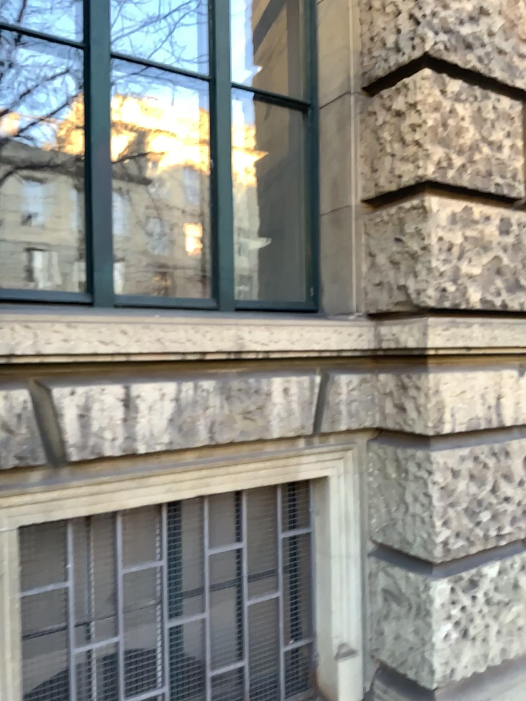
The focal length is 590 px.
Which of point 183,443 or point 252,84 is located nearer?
point 183,443

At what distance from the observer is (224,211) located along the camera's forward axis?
2.53m

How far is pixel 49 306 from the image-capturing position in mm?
1945

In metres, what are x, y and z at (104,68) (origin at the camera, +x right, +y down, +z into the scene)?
(-0.62, -1.08, 2.31)

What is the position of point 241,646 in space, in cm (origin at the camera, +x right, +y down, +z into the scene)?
(-9, 125, 242)

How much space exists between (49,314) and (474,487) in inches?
71.3

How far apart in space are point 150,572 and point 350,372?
1109 millimetres

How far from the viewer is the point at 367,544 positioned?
8.41ft

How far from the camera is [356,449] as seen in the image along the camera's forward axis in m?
2.55

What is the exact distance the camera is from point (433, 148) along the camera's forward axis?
7.89ft

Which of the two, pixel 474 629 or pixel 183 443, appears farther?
pixel 474 629

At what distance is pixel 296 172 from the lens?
351 cm

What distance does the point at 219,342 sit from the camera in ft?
7.07

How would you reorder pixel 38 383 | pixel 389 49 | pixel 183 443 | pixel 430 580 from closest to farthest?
pixel 38 383 → pixel 183 443 → pixel 430 580 → pixel 389 49

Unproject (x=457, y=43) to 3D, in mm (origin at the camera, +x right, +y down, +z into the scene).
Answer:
(825, -1261, 2479)

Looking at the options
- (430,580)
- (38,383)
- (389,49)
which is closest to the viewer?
(38,383)

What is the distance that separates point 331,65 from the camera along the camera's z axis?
278 cm

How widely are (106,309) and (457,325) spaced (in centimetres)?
140

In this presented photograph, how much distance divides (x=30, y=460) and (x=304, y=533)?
4.33 ft

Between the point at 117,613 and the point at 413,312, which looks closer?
the point at 117,613

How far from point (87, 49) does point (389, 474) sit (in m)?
2.10

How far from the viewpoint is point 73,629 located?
2.10 metres

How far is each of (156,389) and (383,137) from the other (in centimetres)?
143
